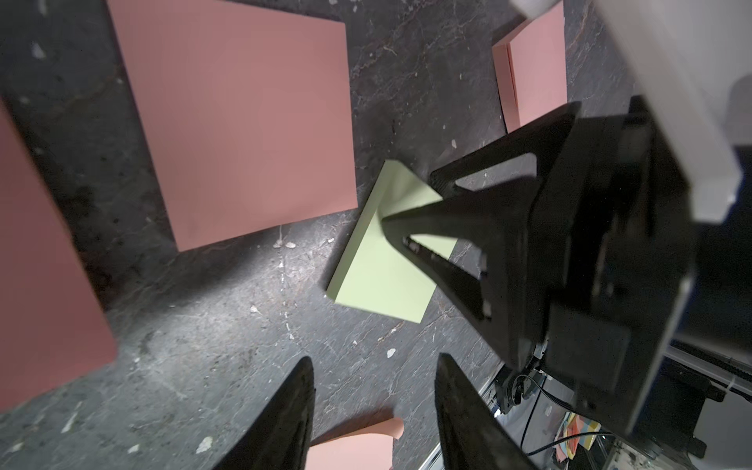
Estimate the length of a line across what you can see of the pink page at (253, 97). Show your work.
True size ≈ 7.9 cm
Opposite edges: (143, 126), (348, 74)
Size in the image = √((348 - 143)² + (126 - 74)²) = 211 px
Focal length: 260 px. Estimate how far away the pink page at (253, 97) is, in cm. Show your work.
Distance from the camera = focal length · true size / size in the image = 260 · 7.9 / 211 = 9.7 cm
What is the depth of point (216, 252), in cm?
10.6
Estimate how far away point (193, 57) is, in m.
0.087
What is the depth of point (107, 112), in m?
0.079
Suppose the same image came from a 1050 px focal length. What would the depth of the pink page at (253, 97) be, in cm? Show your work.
Distance from the camera = focal length · true size / size in the image = 1050 · 7.9 / 211 = 39.3 cm
